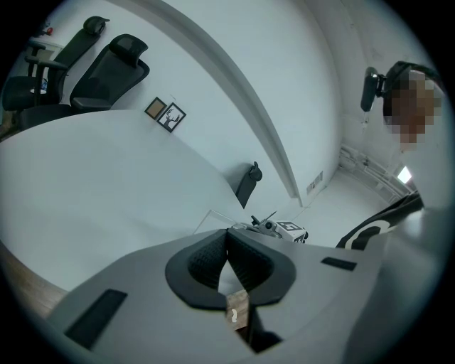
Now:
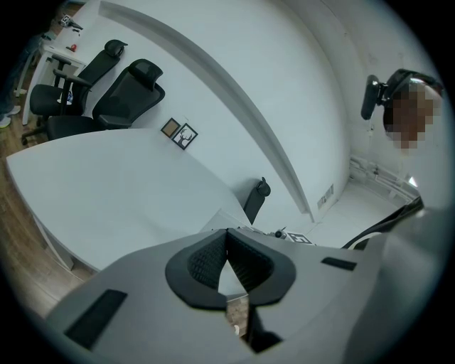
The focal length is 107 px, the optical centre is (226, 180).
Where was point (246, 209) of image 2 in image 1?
[238, 194]
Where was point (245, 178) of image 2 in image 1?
[237, 162]
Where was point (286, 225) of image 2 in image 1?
[276, 210]
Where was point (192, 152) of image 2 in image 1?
[180, 135]
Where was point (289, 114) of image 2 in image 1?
[285, 98]
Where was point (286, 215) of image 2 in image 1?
[276, 199]
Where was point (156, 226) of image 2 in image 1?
[142, 226]
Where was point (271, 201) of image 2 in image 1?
[262, 185]
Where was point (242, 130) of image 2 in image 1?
[234, 111]
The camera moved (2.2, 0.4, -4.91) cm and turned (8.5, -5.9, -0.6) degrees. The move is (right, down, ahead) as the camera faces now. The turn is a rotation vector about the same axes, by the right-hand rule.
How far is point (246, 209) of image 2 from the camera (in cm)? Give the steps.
Same point in image 1: (238, 194)
Lens distortion: small
Corrected for the turn = (238, 194) rotated by (-8.5, 5.9, 0.6) degrees = (250, 211)
Disparity in x = 250 - 246 = 4 px, too small to triangulate
Depth by eye ≈ 103.4 cm
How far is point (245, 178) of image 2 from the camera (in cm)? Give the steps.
Same point in image 1: (237, 162)
Lens distortion: small
Corrected for the turn = (237, 162) rotated by (-8.5, 5.9, 0.6) degrees = (248, 178)
Disparity in x = 248 - 245 = 3 px, too small to triangulate
Depth by eye ≈ 121.1 cm
